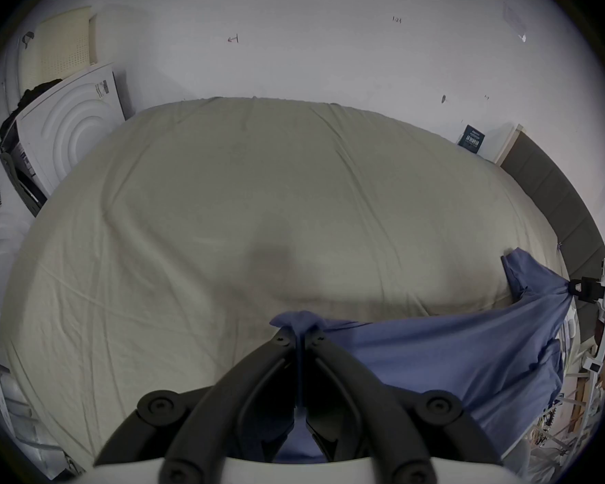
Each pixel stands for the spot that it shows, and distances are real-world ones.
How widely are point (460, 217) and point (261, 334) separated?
1.395 feet

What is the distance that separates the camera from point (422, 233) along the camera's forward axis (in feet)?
0.90

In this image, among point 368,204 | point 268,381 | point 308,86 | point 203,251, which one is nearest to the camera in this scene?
point 268,381

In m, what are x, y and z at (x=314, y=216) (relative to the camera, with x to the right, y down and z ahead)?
(0.016, -0.035, 0.263)

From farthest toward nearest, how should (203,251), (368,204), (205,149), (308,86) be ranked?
(308,86), (205,149), (368,204), (203,251)

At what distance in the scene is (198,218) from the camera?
0.24 meters

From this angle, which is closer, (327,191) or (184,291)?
(184,291)

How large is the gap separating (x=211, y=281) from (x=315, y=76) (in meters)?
0.87

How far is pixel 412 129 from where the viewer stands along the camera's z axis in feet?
2.03

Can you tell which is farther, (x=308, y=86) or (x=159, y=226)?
(x=308, y=86)

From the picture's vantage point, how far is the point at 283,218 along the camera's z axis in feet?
0.84

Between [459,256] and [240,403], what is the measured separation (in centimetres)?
35.7

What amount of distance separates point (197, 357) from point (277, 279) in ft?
0.38

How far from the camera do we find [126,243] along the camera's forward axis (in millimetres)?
199

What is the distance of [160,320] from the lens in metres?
0.16

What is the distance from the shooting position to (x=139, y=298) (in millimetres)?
166

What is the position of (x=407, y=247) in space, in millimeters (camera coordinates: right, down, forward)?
(151, 7, 255)

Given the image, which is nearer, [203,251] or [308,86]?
[203,251]

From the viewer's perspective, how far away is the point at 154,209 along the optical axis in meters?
0.24

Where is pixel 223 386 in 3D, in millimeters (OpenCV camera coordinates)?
(-27, 49, 51)

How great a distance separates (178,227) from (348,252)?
225 millimetres

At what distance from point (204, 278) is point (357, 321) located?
17.1cm

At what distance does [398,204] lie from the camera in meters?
0.30
